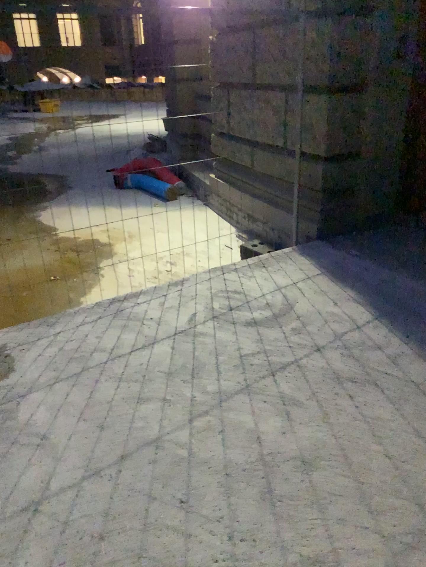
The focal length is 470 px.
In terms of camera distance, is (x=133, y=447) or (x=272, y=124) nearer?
(x=133, y=447)

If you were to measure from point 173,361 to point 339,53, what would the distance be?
2.57 metres

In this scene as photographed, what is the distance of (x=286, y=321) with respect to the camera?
9.09 feet

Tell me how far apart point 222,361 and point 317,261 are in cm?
140

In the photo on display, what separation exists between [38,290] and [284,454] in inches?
105

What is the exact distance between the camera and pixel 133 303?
10.1 ft

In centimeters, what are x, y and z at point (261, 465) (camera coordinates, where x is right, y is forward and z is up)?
(19, 182, -73)

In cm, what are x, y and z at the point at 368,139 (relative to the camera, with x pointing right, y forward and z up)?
(125, 377, 110)

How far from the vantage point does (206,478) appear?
1.78 meters

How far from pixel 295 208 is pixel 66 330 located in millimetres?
2081

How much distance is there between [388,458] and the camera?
5.92 ft

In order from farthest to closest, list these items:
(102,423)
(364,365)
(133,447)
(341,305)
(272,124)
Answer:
(272,124)
(341,305)
(364,365)
(102,423)
(133,447)

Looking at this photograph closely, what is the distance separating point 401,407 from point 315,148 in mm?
2310

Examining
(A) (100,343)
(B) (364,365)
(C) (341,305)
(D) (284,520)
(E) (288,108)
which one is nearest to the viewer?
(D) (284,520)

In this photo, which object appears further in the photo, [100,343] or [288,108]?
[288,108]

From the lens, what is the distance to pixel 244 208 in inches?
142

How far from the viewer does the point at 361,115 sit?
12.1 ft

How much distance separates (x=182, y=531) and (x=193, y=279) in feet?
6.44

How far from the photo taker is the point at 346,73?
3520 mm

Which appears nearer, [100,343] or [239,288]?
[100,343]

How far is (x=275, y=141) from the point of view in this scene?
3914 millimetres

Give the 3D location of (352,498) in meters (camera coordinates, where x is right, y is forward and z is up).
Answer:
(0.50, 1.67, -0.78)

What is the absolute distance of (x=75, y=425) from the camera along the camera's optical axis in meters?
2.07
